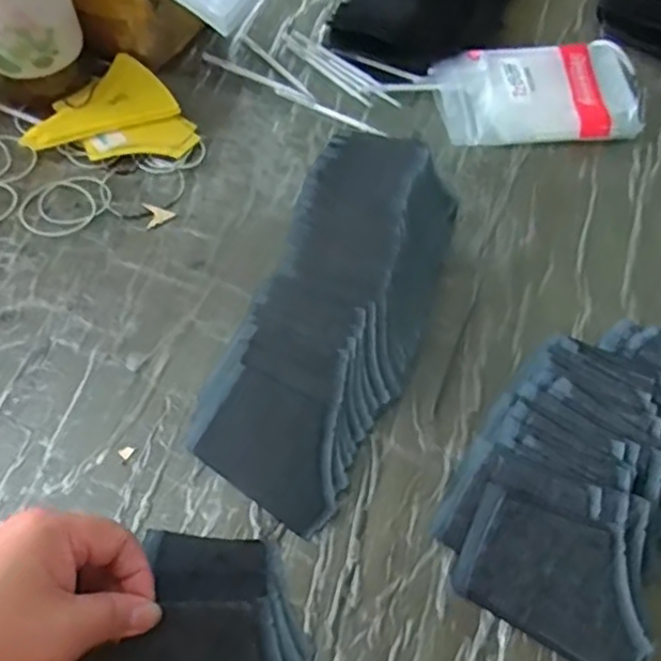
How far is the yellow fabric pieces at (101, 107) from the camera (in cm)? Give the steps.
Opposite edges: (19, 140), (200, 140)
True size ≈ 15.1 cm
Size in pixels = 200 − 19 = 181 px
Focal length ≈ 670 px
Distance = focal length × true size / size in pixels = 670 × 15.1 / 181 = 55.9 cm
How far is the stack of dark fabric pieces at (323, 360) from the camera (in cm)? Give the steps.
Opposite edges: (423, 143), (250, 499)
True size ≈ 26.6 cm
Size in pixels = √((423 − 250)² + (499 − 143)²) = 396 px
Distance = focal length × true size / size in pixels = 670 × 26.6 / 396 = 45.0 cm
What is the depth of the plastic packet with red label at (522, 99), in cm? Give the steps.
Opposite edges: (436, 103), (637, 88)
True size ≈ 17.8 cm
Size in pixels = √((637 − 436)² + (103 − 88)²) = 202 px
Distance = focal length × true size / size in pixels = 670 × 17.8 / 202 = 59.0 cm
